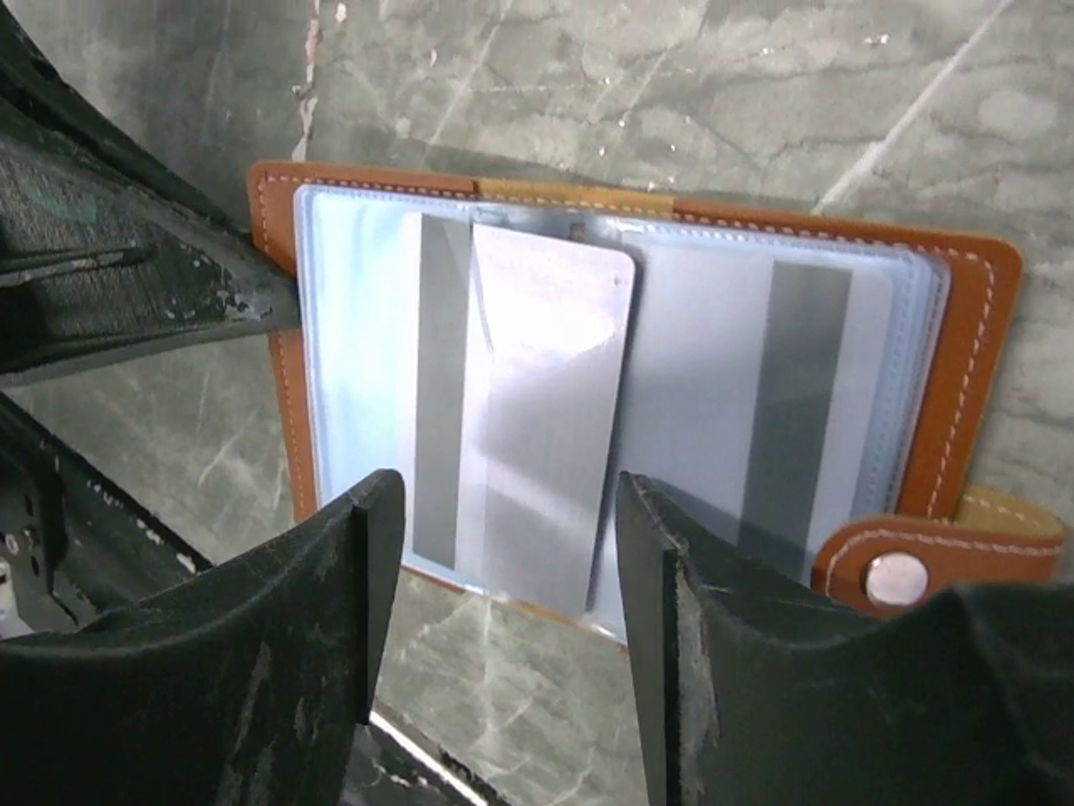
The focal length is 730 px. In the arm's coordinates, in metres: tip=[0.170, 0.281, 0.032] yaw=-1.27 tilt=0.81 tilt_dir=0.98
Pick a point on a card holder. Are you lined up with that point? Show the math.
Card holder: pixel (975, 536)
Going straight down, the gripper lands at: (545, 470)
Gap right in the image ≈ 0.081 m
Gap up in the image ≈ 0.005 m, after correcting for the viewing angle (in raw pixels, the point is below the landing spot)
Image right, in the arm's axes = (cos(yaw), sin(yaw)) = (cos(-1.27), sin(-1.27)) = (0.296, -0.955)
Image up, in the arm's axes = (-sin(yaw), cos(yaw)) = (0.955, 0.296)
Move = gap right * image right + gap up * image up = 0.081 * (0.296, -0.955) + 0.005 * (0.955, 0.296) = (0.029, -0.076) m
Goal = tip + move = (0.170, 0.281) + (0.029, -0.076) = (0.199, 0.205) m
Distance to move = sqrt(0.029^2 + (-0.076)^2) = 0.081 m
Lined up (within 0.02 m)? 0.081 >= 0.02, so no
